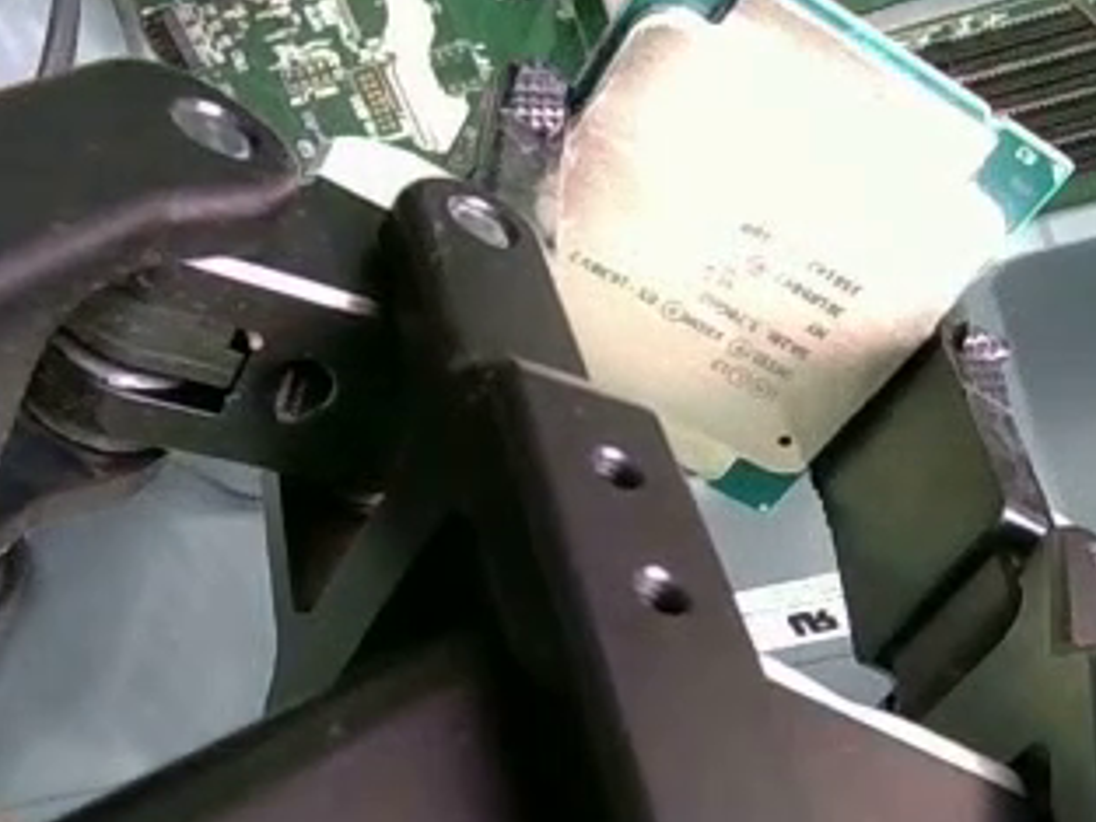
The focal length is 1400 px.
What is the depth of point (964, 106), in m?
0.139
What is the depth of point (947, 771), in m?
0.097
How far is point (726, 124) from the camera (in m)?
0.138
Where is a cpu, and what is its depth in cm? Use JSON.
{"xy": [782, 243], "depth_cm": 14.5}
